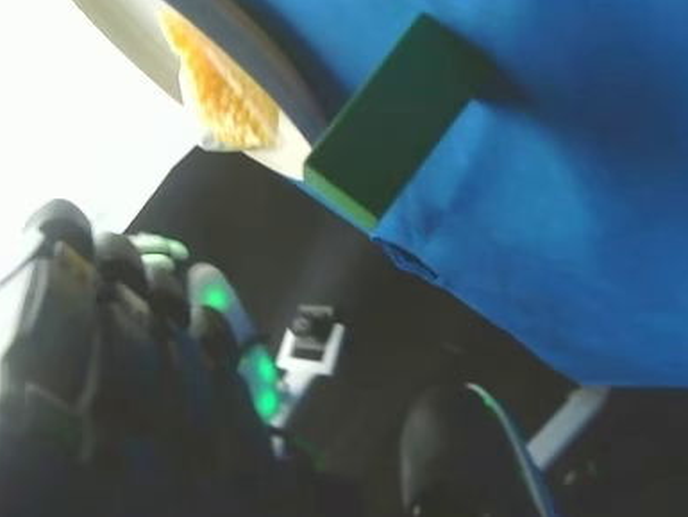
How far does point (604, 133) lie from the point of view of this shot? I need it in millimeters. Digits only.
147
So how far away from us is point (663, 161) in this picture? I need it in millimeters. Digits only.
141
how far away is point (436, 93) from the camera in this shot
I need it in millimeters. Digits only.
155
Measure point (483, 54) to point (663, 161), straight line. I need it in millimeters. Digits only.
50
